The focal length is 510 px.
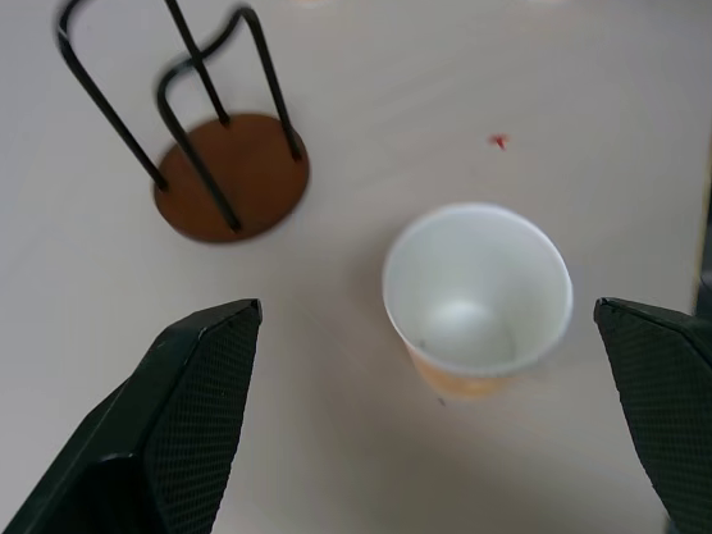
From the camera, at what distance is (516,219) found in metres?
0.221

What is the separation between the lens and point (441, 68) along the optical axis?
0.389 m

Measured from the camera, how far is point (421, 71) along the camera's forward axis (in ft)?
1.281

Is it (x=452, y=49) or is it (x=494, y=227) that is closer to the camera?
(x=494, y=227)

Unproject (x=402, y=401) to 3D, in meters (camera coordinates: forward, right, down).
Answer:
(0.271, 0.025, 0.073)

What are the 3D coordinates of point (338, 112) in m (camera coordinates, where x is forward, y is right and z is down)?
(0.381, -0.013, -0.116)

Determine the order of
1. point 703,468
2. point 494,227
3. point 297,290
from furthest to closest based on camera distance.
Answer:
point 297,290 > point 494,227 > point 703,468

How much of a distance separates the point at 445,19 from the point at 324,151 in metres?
0.162

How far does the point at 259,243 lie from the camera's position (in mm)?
332

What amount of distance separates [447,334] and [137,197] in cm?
23.9

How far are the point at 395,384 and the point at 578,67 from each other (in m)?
0.274

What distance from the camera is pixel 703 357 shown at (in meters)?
0.068

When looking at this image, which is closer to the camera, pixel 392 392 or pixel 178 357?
pixel 178 357

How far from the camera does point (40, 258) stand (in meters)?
0.354

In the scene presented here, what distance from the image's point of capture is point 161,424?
0.208ft

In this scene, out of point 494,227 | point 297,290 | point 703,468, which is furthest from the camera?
point 297,290

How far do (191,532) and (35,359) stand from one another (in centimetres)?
30.5

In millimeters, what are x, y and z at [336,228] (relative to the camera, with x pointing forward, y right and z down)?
(331, -13, -25)

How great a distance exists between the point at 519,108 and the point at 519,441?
0.232 metres

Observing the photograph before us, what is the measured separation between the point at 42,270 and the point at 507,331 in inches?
12.08

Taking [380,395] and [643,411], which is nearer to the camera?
[643,411]

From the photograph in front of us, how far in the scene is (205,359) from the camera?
0.251ft

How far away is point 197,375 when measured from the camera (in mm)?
73
